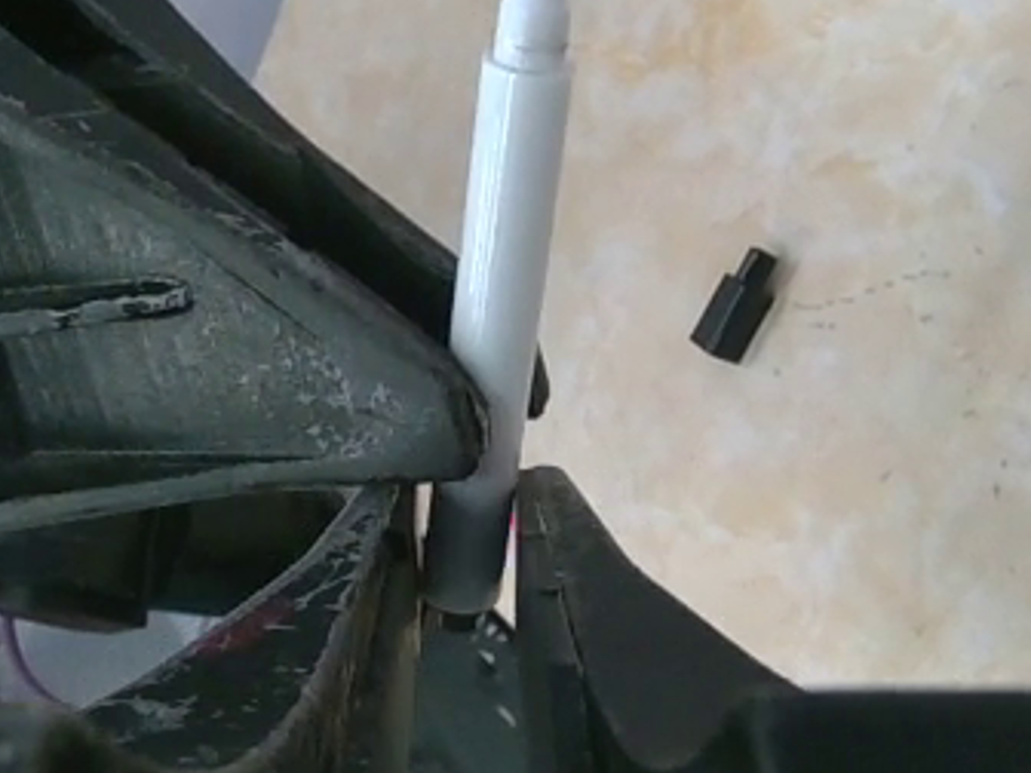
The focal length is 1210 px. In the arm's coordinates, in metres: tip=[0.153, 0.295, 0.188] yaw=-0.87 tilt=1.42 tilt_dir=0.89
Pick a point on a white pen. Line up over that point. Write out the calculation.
White pen: pixel (526, 72)
Where the gripper would land: (472, 507)
Gap right in the image ≈ 0.045 m
Gap up in the image ≈ 0.024 m
Image right, in the arm's axes = (cos(yaw), sin(yaw)) = (cos(-0.87), sin(-0.87)) = (0.645, -0.764)
Image up, in the arm's axes = (-sin(yaw), cos(yaw)) = (0.764, 0.645)
Move = gap right × image right + gap up × image up = 0.045 × (0.645, -0.764) + 0.024 × (0.764, 0.645) = (0.047, -0.019) m
New position = tip + move = (0.153, 0.295) + (0.047, -0.019) = (0.200, 0.276) m
Distance to move = √(0.047² + (-0.019)²) = 0.051 m
Already lined up (within 0.02 m)? 0.051 ≥ 0.02, so no
